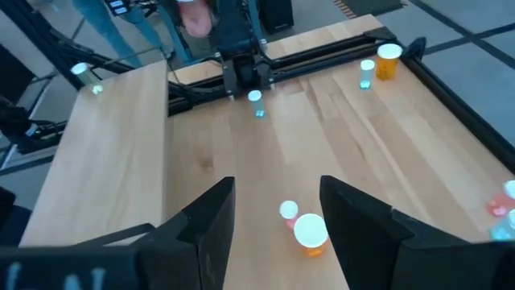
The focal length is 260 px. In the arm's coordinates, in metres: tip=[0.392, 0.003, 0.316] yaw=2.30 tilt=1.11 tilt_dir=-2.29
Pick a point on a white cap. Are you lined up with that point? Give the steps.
White cap: at (310, 230)
Spot straight below the gripper: below the picture
Gap right in the picture ~ 0.003 m
Gap up in the picture ~ 0.092 m
Picture right, in the arm's axes = (cos(yaw), sin(yaw)) = (cos(2.30), sin(2.30)) = (-0.666, 0.746)
Picture up, in the arm's axes = (-sin(yaw), cos(yaw)) = (-0.746, -0.666)
Move = gap right * picture right + gap up * picture up = 0.003 * (-0.666, 0.746) + 0.092 * (-0.746, -0.666) = (-0.071, -0.059) m
Target = tip + move = (0.392, 0.003) + (-0.071, -0.059) = (0.321, -0.056) m
Length of the move = sqrt((-0.071)**2 + (-0.059)**2) = 0.092 m
Lined up (within 0.02 m)? 0.092 >= 0.02, so no
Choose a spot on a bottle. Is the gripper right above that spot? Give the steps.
Bottle: at (501, 205)
Spot straight below the gripper: below the picture
Gap right in the picture ~ 0.284 m
Gap up in the picture ~ 0.129 m
Picture right, in the arm's axes = (cos(yaw), sin(yaw)) = (cos(2.30), sin(2.30)) = (-0.666, 0.746)
Picture up, in the arm's axes = (-sin(yaw), cos(yaw)) = (-0.746, -0.666)
Move = gap right * picture right + gap up * picture up = 0.284 * (-0.666, 0.746) + 0.129 * (-0.746, -0.666) = (-0.285, 0.126) m
Target = tip + move = (0.392, 0.003) + (-0.285, 0.126) = (0.107, 0.129) m
Length of the move = sqrt((-0.285)**2 + 0.126**2) = 0.312 m
Lined up (within 0.02 m)? 0.312 >= 0.02, so no
